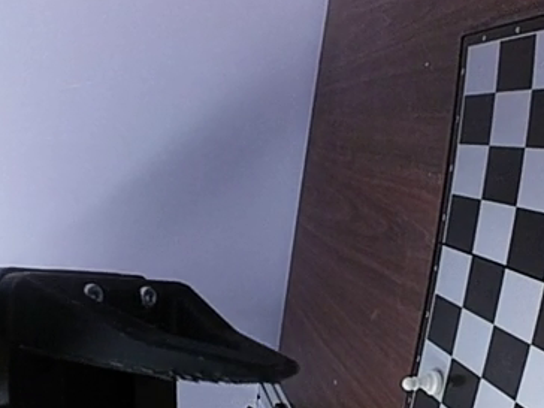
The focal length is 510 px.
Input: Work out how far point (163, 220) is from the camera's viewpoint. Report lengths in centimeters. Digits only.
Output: 66.4
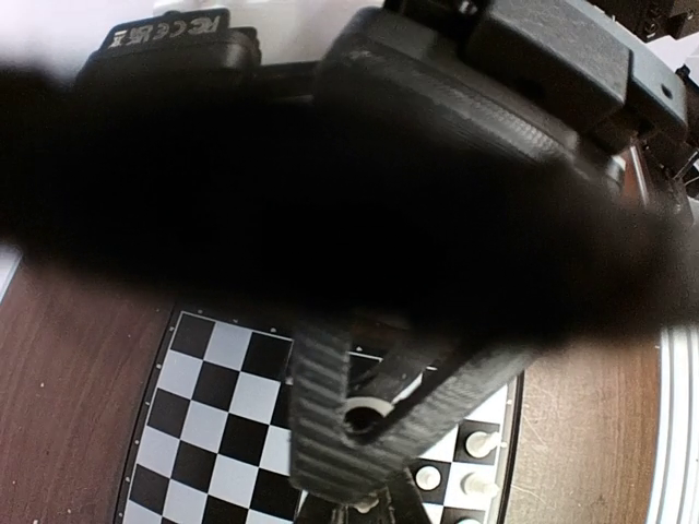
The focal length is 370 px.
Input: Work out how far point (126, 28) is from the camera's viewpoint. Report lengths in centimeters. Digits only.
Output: 6.9
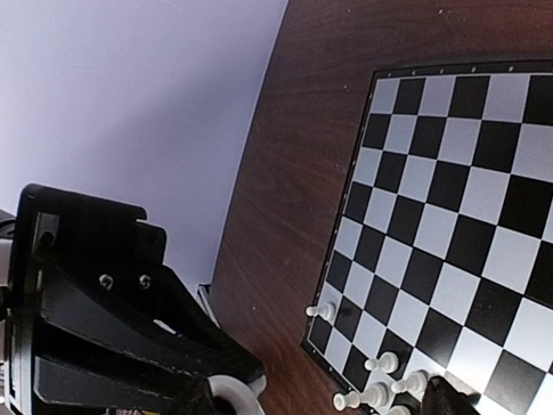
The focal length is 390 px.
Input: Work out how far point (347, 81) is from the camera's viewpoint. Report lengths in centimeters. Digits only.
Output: 40.6
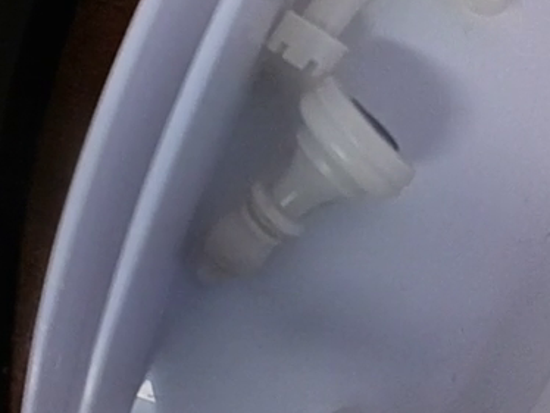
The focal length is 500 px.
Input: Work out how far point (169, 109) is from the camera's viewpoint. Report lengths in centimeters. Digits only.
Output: 4.6
